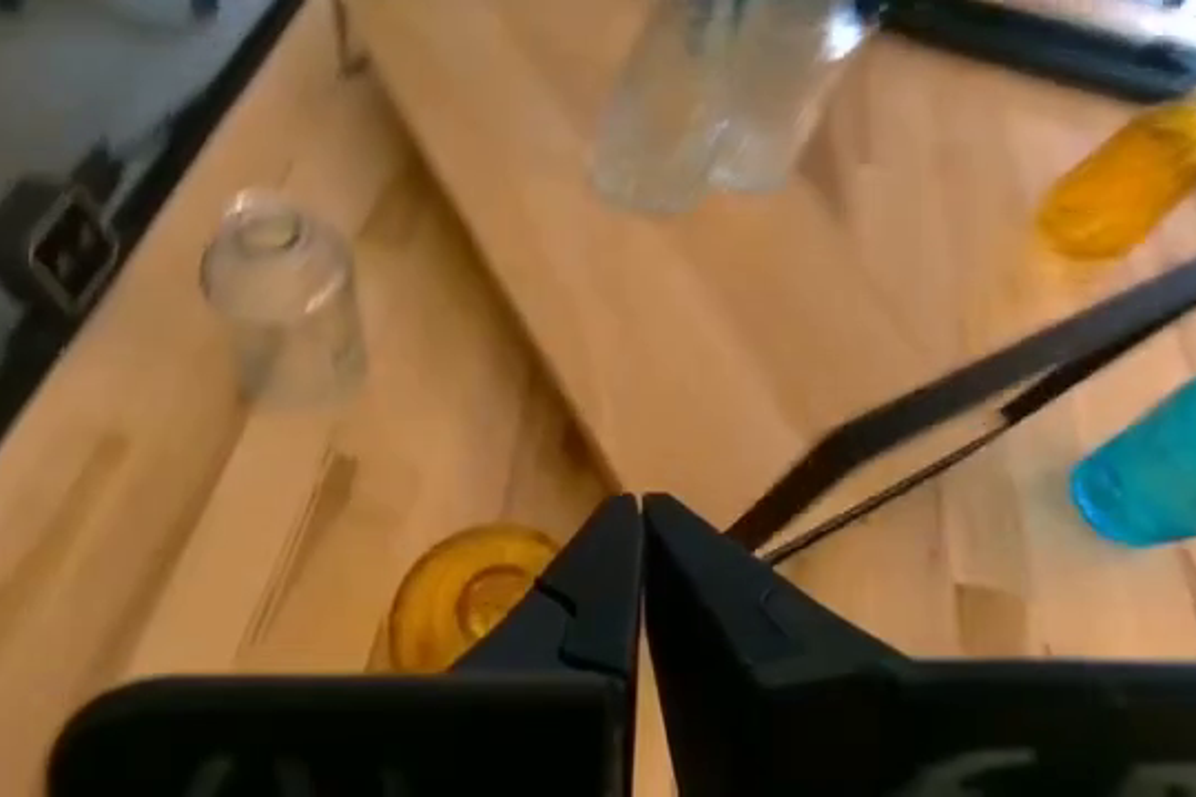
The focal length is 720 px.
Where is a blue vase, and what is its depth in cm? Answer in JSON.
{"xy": [1172, 483], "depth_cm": 34.0}
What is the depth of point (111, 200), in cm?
36.7
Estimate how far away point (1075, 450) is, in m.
0.412
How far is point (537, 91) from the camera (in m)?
0.423
